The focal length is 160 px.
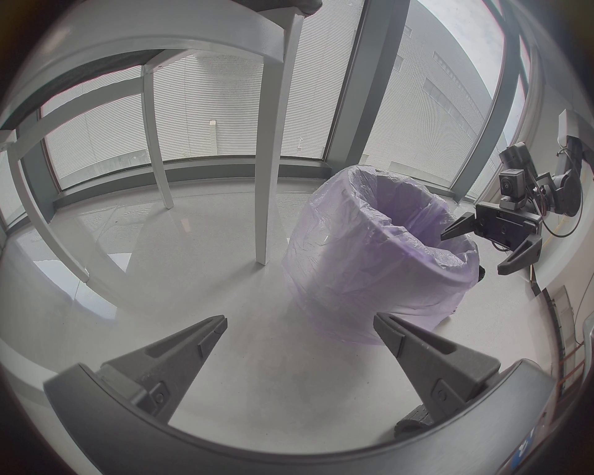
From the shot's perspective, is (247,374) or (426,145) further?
(426,145)

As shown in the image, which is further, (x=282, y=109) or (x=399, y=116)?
(x=399, y=116)

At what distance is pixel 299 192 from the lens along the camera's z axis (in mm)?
596

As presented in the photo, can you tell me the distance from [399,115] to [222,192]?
89.5cm

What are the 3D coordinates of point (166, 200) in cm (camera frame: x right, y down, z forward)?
(-40.0, -11.8, 40.4)

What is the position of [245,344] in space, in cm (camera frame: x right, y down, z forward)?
(-9.0, 18.5, 24.4)

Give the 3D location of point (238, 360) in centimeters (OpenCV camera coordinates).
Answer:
(-10.0, 20.6, 22.3)

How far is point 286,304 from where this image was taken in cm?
30.8

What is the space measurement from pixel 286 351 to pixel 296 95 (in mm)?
761

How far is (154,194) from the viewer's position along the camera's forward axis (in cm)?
45.6

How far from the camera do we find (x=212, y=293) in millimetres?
292

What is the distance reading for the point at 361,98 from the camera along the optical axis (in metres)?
0.410

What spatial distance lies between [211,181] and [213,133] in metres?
0.189

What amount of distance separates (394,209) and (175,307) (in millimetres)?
455

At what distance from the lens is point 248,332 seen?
10.19 inches

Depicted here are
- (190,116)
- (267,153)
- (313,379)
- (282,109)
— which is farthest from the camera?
(190,116)

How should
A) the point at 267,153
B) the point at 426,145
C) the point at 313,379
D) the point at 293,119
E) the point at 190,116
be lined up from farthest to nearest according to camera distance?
the point at 426,145, the point at 293,119, the point at 190,116, the point at 313,379, the point at 267,153

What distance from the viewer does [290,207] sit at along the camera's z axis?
20.64 inches

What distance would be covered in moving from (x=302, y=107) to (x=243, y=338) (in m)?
0.738

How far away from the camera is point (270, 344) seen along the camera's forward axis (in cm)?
25.3

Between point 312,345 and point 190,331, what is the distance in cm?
26.3

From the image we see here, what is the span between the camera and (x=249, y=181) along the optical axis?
58.9 centimetres

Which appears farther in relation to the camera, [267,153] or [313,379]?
[313,379]
